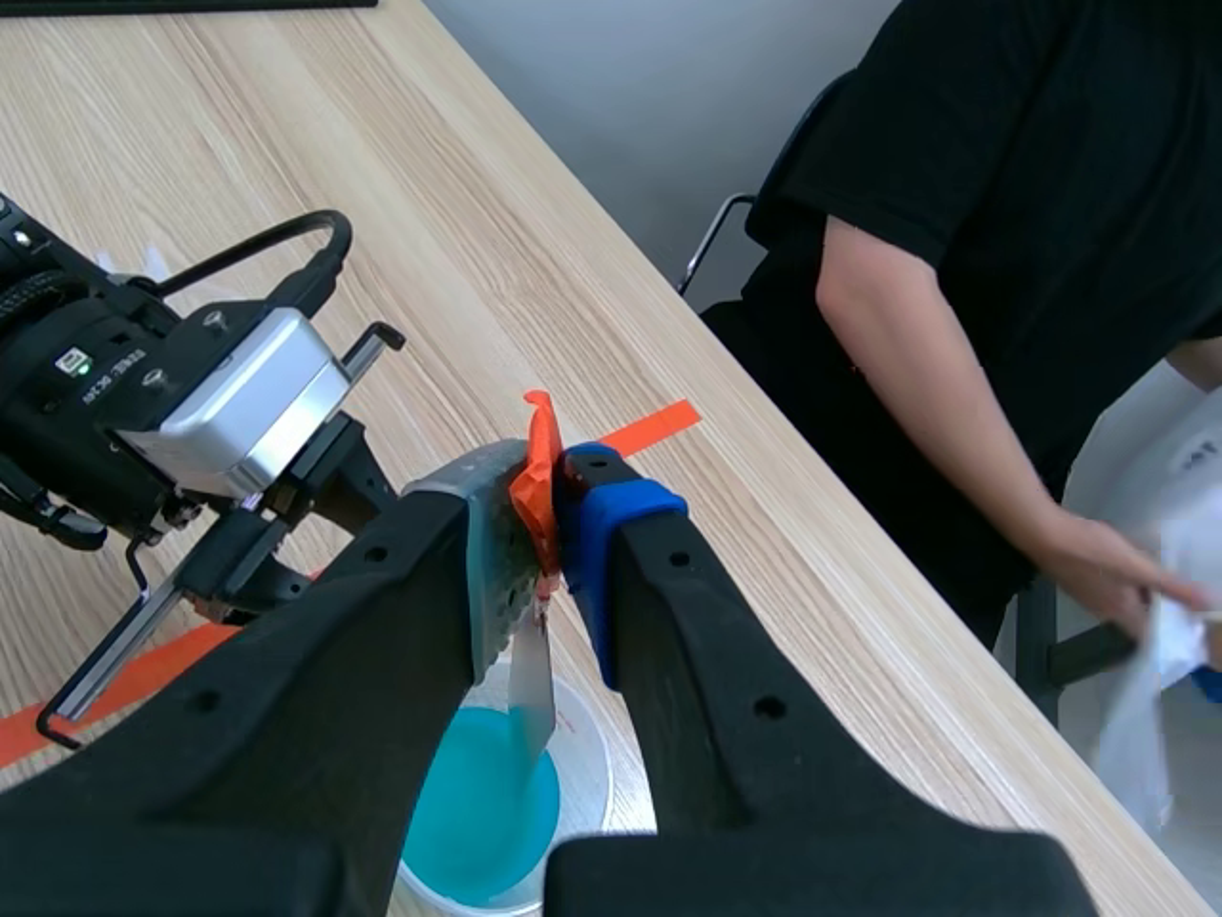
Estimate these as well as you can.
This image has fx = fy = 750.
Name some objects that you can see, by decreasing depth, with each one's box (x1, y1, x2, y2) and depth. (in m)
black chair: [676, 71, 1134, 726], 1.270 m
clear plastic cup: [399, 657, 613, 917], 0.346 m
orange tape: [0, 399, 701, 768], 0.346 m

